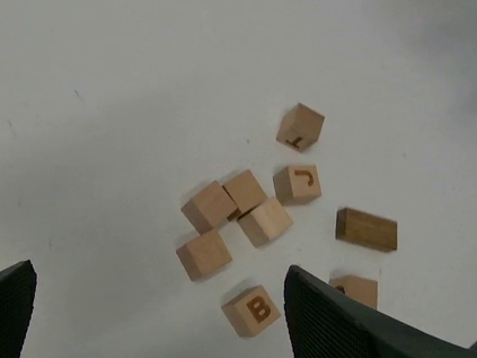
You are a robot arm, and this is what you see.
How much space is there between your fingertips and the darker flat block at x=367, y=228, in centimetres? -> 32.6 centimetres.
